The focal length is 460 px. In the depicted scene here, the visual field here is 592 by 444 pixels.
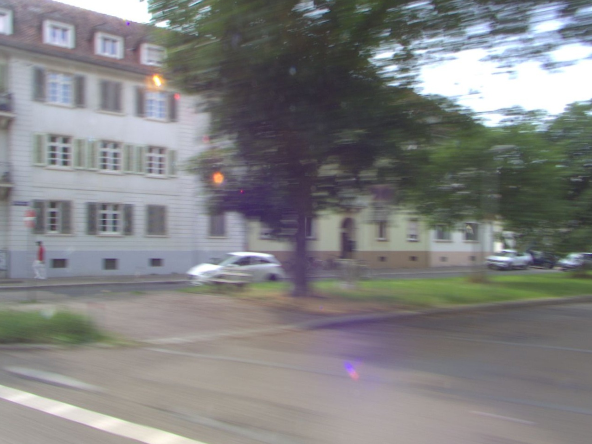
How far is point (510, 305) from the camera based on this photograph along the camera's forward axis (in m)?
13.5

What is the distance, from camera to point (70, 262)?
77.0ft

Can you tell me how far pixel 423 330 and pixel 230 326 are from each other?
3824 millimetres

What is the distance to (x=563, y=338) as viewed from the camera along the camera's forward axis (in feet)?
26.3

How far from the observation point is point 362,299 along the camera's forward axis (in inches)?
495

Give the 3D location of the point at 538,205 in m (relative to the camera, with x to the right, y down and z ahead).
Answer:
(8.98, -0.56, 17.33)

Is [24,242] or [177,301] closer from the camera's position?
[177,301]

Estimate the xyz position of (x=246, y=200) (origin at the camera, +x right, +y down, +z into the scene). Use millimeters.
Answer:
(-1306, -534, 11977)

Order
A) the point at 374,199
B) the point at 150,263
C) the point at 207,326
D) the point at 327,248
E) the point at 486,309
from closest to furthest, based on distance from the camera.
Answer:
the point at 207,326 → the point at 374,199 → the point at 486,309 → the point at 150,263 → the point at 327,248

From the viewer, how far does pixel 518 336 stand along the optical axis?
8.23 metres

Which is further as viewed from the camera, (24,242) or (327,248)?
(327,248)

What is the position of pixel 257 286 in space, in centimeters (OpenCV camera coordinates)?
(-135, 215, 1582)

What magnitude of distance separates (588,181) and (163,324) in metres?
23.1

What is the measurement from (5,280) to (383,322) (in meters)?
18.4

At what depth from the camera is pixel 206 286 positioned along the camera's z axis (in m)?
16.1

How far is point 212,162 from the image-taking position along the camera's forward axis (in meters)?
12.7

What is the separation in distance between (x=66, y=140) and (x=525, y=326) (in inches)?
1019

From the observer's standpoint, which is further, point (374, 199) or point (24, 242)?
point (24, 242)

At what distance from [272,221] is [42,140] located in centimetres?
1687

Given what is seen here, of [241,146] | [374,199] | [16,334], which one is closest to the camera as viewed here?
[16,334]

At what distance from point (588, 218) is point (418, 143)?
13759 millimetres

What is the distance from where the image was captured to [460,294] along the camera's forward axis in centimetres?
1428

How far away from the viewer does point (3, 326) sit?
7435 mm
